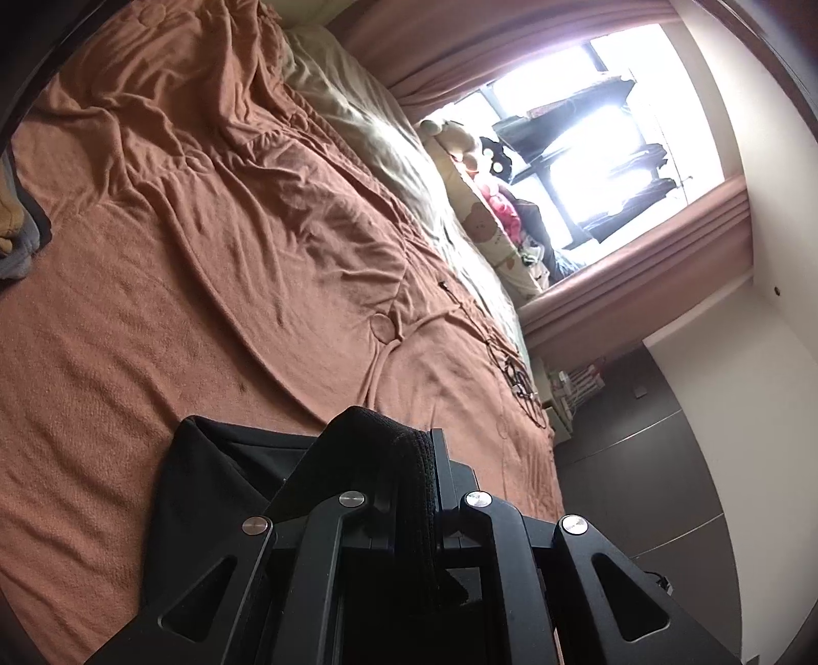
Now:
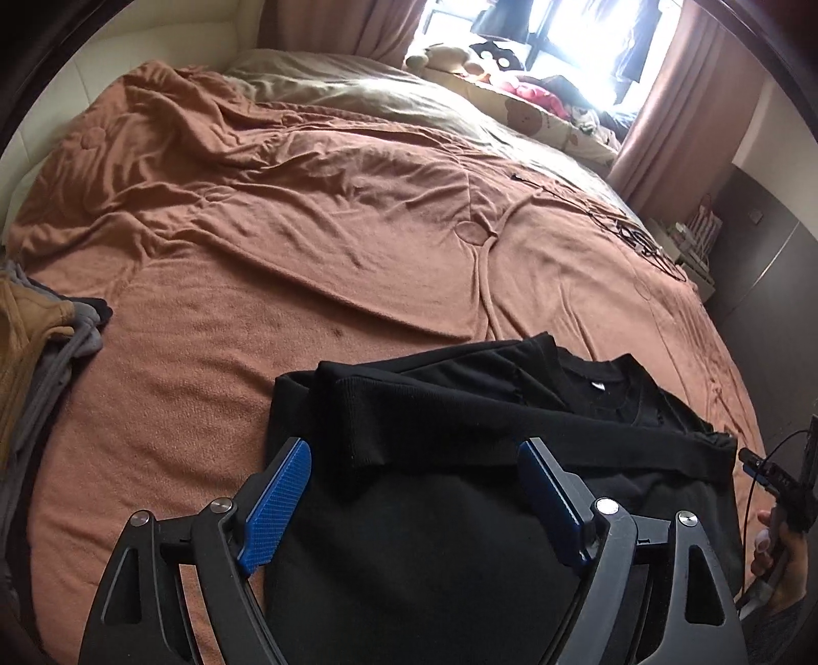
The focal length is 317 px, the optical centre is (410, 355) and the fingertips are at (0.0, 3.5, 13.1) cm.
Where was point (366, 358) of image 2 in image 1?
[258, 423]
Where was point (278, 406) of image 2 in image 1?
[178, 444]
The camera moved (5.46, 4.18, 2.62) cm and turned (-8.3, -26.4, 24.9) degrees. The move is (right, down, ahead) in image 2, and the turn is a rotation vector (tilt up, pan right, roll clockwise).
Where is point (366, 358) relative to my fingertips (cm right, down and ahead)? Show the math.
Match in image 1: (258, 423)
Lens distortion: too large to triangulate
Depth by eye: about 25.6 cm
Right of the camera = (x - centre x) * depth / focal length = (366 - 410) * 25.6 / 317 = -3.6 cm
Down from the camera = (y - centre y) * depth / focal length = (358 - 355) * 25.6 / 317 = 0.2 cm
From the fingertips = (right, down, depth) - fingertips = (-3.6, 0.2, 25.6) - (0.0, 3.5, 13.1) = (-3.6, -3.3, 12.5) cm
Is that point where the fingertips would close? no
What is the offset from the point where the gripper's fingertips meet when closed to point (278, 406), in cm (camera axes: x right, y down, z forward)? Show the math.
Match in image 1: (178, 444)
Lens distortion: too large to triangulate
Depth by eye: about 19.5 cm
Right of the camera: about -8.8 cm
Down from the camera: about 3.4 cm
From the fingertips = (right, down, depth) - fingertips = (-8.8, 3.4, 19.5) - (0.0, 3.5, 13.1) = (-8.8, -0.1, 6.4) cm
Is that point where the fingertips would close? no
